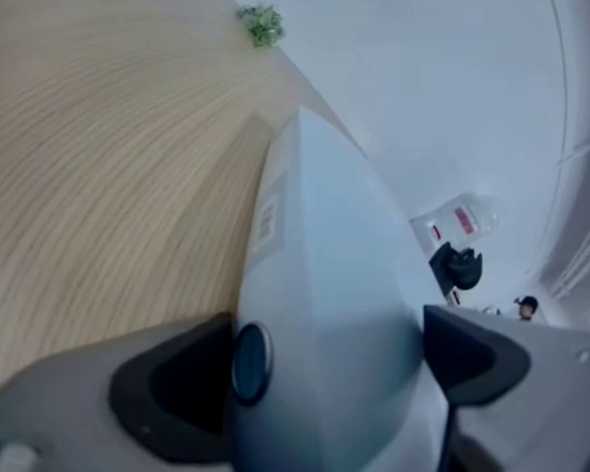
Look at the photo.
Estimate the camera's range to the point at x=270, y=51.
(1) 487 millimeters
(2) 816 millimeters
1
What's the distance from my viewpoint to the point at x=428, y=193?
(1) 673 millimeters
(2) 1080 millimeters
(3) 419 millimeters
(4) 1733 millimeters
2
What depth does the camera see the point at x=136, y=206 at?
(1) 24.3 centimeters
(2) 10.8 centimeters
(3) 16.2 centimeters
2
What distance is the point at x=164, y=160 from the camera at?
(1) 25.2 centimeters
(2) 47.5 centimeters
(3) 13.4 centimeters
3
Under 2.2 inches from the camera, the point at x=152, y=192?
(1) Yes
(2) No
2
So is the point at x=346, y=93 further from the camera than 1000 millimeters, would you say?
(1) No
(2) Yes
1
